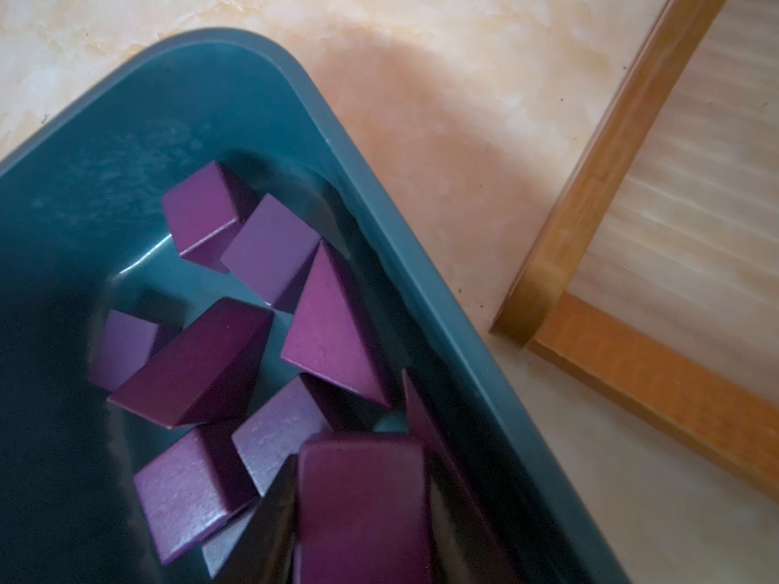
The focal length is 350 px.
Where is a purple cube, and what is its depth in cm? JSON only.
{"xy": [209, 204], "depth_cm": 13.9}
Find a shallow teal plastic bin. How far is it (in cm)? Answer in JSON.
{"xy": [13, 459], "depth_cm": 12.3}
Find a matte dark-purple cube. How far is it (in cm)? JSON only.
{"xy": [300, 412], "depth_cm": 11.3}
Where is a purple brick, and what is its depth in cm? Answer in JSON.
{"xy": [192, 386], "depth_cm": 12.6}
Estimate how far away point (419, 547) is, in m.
0.073
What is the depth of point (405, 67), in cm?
16.8
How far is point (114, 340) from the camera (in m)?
0.152
